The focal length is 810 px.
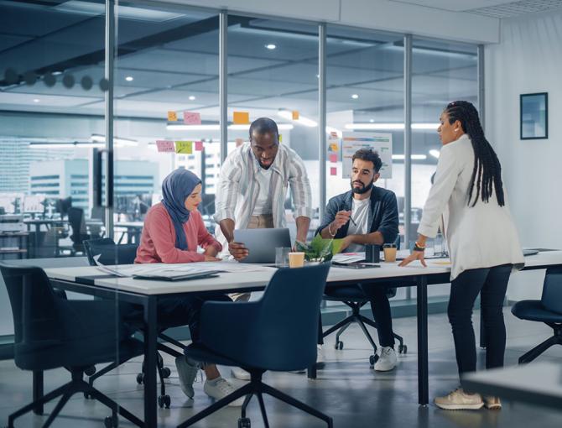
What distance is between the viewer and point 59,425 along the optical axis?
10.5 feet

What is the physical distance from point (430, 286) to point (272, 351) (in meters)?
4.78

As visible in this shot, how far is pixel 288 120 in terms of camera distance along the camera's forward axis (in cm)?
699

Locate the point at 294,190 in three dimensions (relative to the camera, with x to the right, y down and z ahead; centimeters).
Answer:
(9, -15, 539)

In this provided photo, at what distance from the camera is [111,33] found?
10.1ft

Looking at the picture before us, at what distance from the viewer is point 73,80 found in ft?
10.4

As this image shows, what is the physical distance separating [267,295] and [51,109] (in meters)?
1.17

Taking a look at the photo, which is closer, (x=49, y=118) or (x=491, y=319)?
(x=49, y=118)

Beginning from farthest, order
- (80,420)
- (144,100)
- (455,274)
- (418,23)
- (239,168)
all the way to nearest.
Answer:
(418,23) > (144,100) > (239,168) > (455,274) > (80,420)

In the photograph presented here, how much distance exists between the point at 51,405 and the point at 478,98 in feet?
20.4

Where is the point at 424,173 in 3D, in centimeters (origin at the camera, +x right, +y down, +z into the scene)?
(141, -40, 789)

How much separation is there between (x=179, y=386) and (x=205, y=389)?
416mm

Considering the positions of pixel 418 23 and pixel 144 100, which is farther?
pixel 418 23

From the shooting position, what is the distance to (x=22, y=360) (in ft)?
10.5

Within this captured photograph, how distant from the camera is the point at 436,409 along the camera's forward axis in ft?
13.8

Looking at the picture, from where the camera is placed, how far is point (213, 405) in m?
3.61

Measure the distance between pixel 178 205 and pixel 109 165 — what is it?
133 cm

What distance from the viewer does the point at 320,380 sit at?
4.87 meters

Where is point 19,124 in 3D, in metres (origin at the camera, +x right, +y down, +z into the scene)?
(-1.02, -0.35, 3.16)

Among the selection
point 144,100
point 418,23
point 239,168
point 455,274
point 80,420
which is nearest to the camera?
point 80,420

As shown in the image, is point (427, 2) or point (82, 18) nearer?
point (82, 18)

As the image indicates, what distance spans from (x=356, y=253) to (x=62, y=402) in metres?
2.34

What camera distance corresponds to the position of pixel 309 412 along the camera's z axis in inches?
144
